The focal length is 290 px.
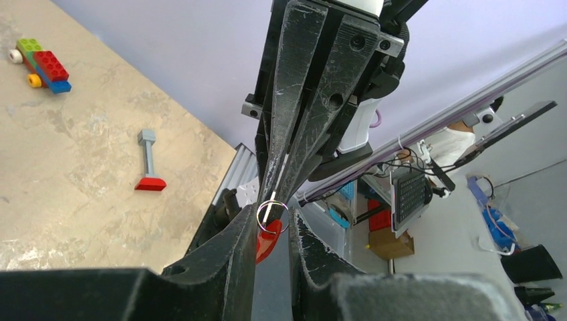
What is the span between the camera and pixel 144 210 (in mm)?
659

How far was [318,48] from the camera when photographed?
0.536 feet

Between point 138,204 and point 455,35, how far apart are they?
82.5 cm

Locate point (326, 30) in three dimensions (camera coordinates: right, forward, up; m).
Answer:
(0.021, 0.159, 0.074)

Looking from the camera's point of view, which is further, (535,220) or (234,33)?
(535,220)

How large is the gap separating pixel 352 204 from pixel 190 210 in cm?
78.7

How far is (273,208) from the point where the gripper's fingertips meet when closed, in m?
0.01

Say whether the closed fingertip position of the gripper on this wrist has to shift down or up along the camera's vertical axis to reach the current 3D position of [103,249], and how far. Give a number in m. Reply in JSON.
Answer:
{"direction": "down", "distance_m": 0.147}

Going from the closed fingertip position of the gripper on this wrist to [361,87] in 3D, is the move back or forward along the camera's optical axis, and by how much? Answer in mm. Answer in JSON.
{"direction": "forward", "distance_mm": 47}

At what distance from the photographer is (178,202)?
2.397 feet

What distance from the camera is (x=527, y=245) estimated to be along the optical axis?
91.29 inches

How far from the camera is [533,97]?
220.5cm

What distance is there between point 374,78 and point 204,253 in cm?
16.4

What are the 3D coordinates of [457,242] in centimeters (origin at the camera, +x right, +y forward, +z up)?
(149.1, 251.1, -70.0)

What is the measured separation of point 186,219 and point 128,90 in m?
0.39

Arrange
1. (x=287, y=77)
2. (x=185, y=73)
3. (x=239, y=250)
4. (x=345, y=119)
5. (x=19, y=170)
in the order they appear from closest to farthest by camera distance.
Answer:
1. (x=239, y=250)
2. (x=287, y=77)
3. (x=345, y=119)
4. (x=19, y=170)
5. (x=185, y=73)

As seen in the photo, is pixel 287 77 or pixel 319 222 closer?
pixel 287 77

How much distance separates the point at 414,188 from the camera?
0.93 meters

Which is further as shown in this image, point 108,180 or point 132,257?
point 108,180

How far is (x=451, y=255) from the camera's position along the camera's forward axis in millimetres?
2486

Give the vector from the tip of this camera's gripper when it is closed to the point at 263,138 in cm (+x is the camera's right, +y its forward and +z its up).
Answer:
(-1.0, 6.2, 4.2)

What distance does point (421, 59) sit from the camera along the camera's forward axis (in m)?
0.70

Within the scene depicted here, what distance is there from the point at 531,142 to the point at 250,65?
8.975 ft

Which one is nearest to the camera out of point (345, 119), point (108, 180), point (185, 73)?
point (345, 119)

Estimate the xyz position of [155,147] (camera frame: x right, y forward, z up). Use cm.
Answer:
(-35.1, 75.9, 4.1)

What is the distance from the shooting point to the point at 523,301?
2.08 meters

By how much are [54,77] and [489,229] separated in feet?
9.81
